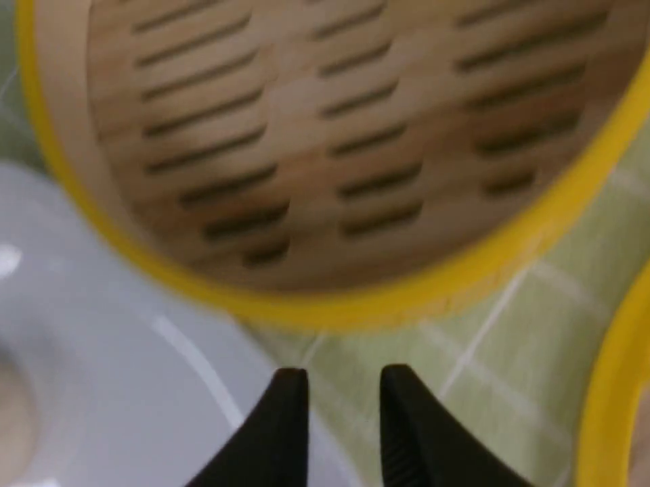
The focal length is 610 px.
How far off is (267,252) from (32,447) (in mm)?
132

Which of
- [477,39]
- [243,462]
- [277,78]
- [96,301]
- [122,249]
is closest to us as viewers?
[243,462]

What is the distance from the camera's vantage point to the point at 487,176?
0.683 ft

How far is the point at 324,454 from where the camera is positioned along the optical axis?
8.69 inches

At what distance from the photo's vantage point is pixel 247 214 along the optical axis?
0.762ft

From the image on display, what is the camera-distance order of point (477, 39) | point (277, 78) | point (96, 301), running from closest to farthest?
point (477, 39) → point (277, 78) → point (96, 301)

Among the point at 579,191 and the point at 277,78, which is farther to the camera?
the point at 277,78

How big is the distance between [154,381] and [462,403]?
0.410ft

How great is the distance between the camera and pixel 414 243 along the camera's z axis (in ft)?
0.695

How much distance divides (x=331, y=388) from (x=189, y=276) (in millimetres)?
69

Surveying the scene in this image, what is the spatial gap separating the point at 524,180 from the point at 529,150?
0.034 ft

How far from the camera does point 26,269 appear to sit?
0.923 ft

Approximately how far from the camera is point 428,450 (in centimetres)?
8.3

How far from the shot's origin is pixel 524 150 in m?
0.206

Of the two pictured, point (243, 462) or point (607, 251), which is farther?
point (607, 251)

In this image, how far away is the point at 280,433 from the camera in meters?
0.089

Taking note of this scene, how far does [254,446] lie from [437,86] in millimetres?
165

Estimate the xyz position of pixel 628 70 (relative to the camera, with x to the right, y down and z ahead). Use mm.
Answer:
(95, -54, 195)

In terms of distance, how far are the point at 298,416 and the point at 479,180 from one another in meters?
0.134

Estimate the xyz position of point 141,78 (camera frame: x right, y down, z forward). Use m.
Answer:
(-0.076, -0.068, 0.254)

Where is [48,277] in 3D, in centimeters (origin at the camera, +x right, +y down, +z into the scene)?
(-12.6, 1.6, 27.9)

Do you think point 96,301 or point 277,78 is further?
point 96,301

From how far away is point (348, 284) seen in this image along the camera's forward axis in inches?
8.41
